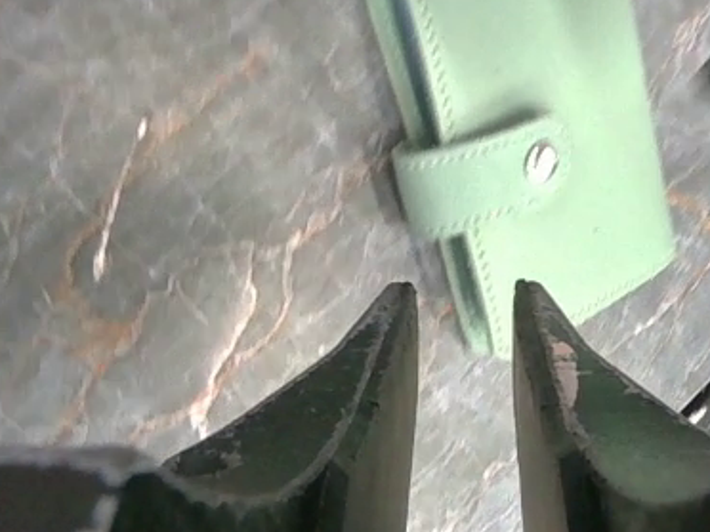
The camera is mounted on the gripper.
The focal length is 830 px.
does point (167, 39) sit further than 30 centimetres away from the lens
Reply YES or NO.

NO.

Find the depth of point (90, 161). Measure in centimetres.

Estimated at 16.9 centimetres.

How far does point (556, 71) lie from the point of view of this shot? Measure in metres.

Maybe 0.197 metres.

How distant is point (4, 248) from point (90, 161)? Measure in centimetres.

About 2.2 centimetres apart.

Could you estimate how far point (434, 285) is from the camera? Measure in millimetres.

The depth is 215 millimetres.

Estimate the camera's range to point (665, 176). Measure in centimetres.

Maybe 25.4 centimetres.

